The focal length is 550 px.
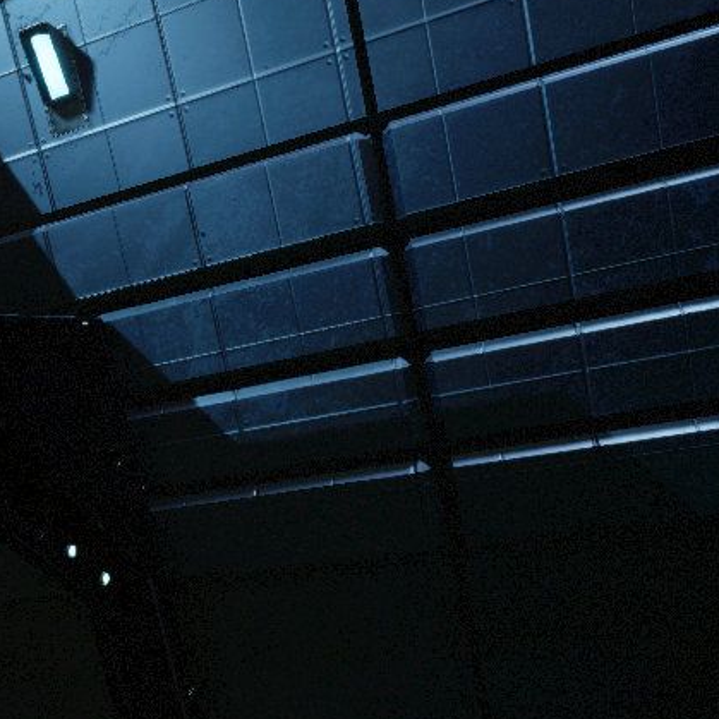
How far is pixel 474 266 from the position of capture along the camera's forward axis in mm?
4557

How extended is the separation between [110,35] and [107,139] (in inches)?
35.1

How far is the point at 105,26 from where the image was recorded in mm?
5269

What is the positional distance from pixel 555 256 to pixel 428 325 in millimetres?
1111

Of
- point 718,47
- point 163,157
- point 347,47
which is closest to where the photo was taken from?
point 718,47

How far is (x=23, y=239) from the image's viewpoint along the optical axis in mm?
5316

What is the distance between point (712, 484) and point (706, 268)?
5.48ft

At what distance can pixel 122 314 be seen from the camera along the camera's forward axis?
5200 millimetres

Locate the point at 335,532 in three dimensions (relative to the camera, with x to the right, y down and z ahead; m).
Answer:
(-0.22, 1.60, 4.89)

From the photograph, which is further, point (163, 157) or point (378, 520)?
point (163, 157)

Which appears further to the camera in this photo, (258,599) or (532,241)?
(258,599)

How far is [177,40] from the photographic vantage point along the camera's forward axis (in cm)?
515

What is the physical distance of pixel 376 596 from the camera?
507 cm

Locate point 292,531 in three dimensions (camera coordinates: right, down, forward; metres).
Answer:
(-0.63, 1.61, 4.97)

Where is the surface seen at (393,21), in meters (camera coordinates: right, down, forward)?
(0.27, -2.72, 4.80)

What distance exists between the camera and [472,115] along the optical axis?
14.8 feet

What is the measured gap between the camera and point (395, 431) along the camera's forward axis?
474 centimetres

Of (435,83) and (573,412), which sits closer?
(573,412)

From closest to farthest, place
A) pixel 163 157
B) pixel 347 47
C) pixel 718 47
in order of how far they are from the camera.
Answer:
pixel 718 47, pixel 347 47, pixel 163 157

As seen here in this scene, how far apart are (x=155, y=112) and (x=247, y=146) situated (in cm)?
95

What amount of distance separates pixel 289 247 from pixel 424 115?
4.96 ft

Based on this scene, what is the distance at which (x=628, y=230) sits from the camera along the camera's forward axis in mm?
4334

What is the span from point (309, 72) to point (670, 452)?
4323 mm
